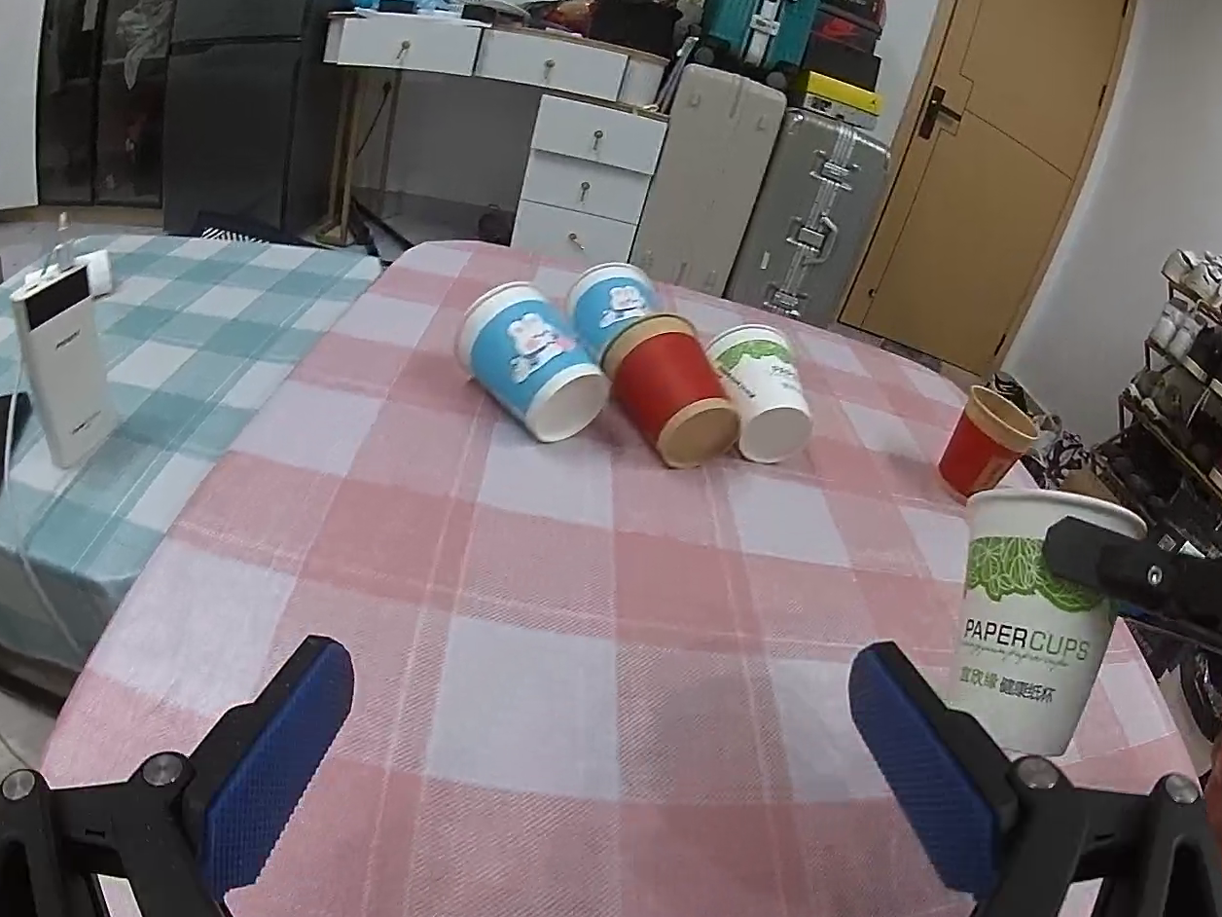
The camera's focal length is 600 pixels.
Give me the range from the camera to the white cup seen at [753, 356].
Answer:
41.8 centimeters
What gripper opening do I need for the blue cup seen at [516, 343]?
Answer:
6.3 centimeters
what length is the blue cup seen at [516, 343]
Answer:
10.7 centimeters
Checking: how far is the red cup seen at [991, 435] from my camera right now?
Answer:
43.0 centimeters
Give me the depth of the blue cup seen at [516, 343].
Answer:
35.8 centimeters
